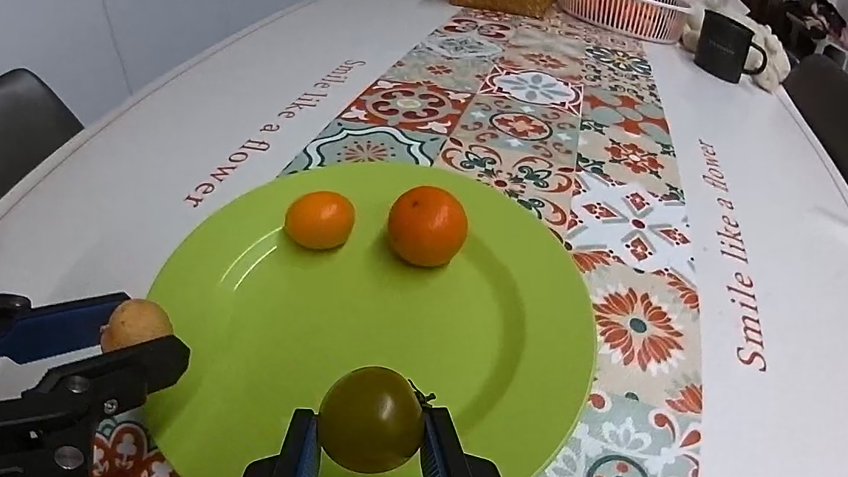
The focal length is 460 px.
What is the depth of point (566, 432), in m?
0.16
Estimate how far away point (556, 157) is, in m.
0.31
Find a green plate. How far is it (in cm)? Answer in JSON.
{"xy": [493, 332], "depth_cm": 20.8}
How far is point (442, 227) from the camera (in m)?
0.22
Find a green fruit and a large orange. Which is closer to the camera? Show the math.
Green fruit: at (369, 416), depth ≈ 10.4 cm
Large orange: at (427, 219), depth ≈ 21.7 cm
Compare the depths: 10.4 < 21.7
Answer: green fruit
